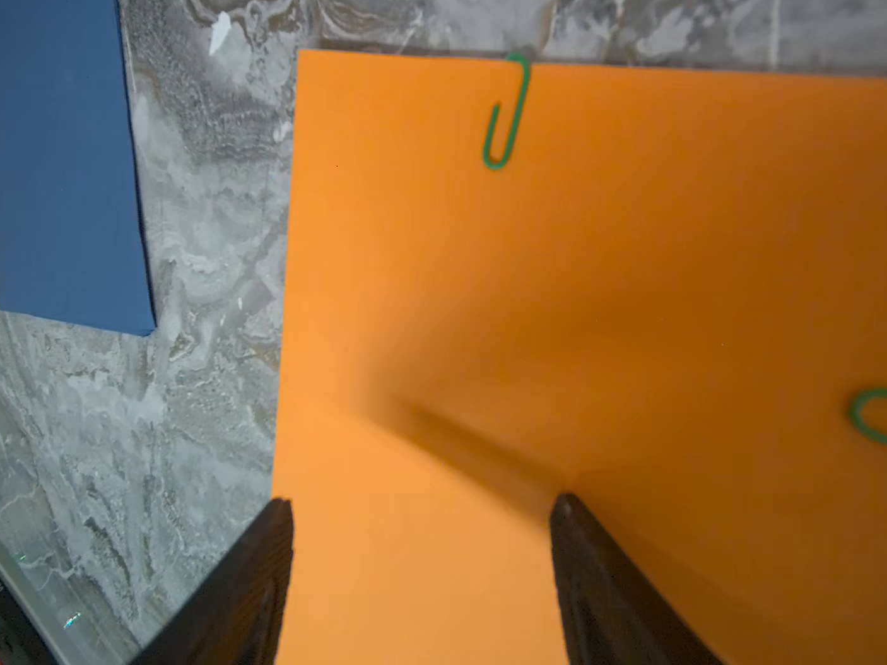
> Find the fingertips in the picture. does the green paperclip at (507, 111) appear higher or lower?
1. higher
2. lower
1
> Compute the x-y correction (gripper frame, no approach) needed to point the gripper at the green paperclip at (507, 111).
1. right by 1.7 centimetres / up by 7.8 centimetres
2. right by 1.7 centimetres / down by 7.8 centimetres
1
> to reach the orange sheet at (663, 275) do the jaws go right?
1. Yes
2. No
1
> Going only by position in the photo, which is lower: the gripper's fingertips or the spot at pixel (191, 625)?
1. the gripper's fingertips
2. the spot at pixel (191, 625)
2
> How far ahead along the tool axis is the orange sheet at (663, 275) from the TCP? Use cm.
1.0 centimetres
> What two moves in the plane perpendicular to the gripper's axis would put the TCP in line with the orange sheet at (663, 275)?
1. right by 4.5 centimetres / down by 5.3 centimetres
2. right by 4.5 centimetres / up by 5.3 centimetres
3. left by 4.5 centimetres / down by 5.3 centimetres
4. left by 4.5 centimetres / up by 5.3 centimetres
2
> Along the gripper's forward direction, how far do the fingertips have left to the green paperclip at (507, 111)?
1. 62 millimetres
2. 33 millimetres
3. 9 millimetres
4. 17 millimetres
2
